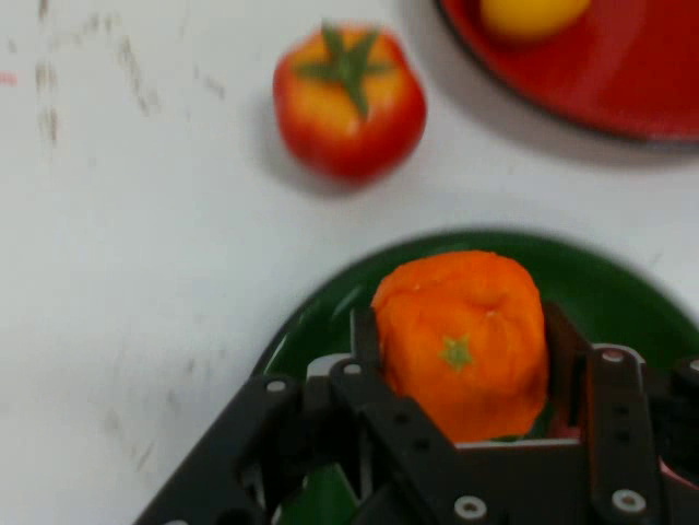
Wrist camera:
- Roughly how far is the spot at pixel column 498, row 86 from the tomato located at column 346, row 97 in the actual scene? (in metres)
- about 0.087 meters
- Find the green plate. Give the pixel, then the depth in metres.
- column 624, row 295, 0.280 meters
- Point to an orange fruit, then give the depth in metres.
- column 463, row 339, 0.167 meters
- Distance between the spot at pixel column 439, row 280 and the spot at pixel column 130, row 466 please
(in metres)
- about 0.191 meters
